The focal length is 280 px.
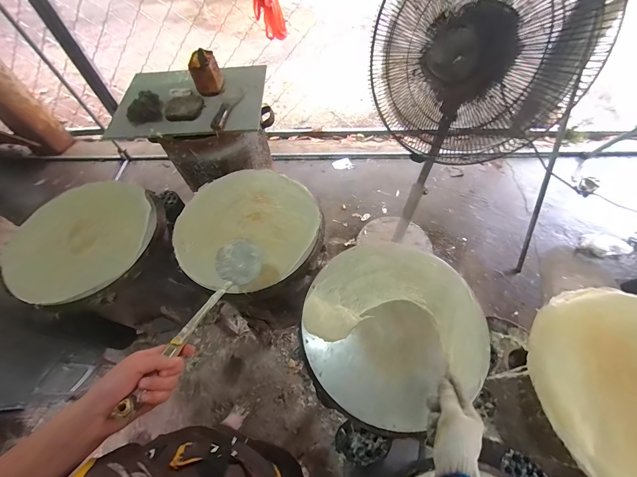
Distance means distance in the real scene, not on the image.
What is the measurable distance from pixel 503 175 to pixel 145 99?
2113 mm

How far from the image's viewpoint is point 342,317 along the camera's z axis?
60.7 cm

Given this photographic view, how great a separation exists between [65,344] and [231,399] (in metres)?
0.69

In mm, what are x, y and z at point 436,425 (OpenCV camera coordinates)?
(189, 300, 439)

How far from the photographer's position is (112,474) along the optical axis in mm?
272

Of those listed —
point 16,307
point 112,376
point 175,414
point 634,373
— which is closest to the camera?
point 112,376

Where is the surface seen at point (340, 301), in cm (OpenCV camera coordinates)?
(5.0, 14.5, 62.8)

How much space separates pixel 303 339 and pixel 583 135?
2.71 m

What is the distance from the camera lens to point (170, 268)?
0.86m

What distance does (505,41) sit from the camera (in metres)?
0.59

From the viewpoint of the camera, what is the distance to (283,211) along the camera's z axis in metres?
0.81

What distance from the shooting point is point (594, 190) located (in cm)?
184.8

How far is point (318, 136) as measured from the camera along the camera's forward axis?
2.32 meters

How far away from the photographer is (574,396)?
19.00 inches

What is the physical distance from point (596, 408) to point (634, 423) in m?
0.05

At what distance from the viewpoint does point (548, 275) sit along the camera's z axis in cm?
150.4

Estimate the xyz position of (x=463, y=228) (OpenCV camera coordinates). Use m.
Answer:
(0.870, -0.059, 1.655)

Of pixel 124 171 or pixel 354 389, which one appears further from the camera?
pixel 124 171

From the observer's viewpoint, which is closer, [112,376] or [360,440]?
[112,376]

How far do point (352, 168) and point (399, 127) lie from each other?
1038 mm

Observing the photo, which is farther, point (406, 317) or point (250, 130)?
point (250, 130)

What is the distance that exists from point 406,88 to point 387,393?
2.747 ft

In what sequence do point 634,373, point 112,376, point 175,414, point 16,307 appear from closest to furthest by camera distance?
1. point 112,376
2. point 634,373
3. point 16,307
4. point 175,414
